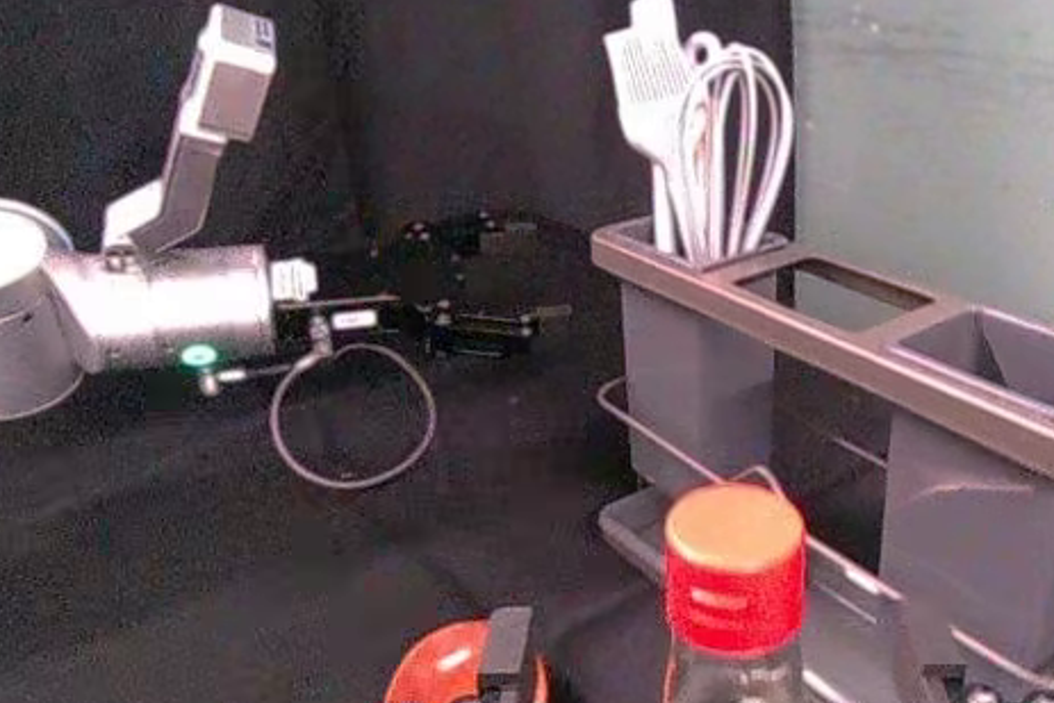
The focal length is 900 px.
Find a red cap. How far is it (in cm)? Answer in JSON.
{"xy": [734, 538], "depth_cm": 18.3}
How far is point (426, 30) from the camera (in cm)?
88.7
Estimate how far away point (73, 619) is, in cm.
41.2
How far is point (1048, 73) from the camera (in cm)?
80.9
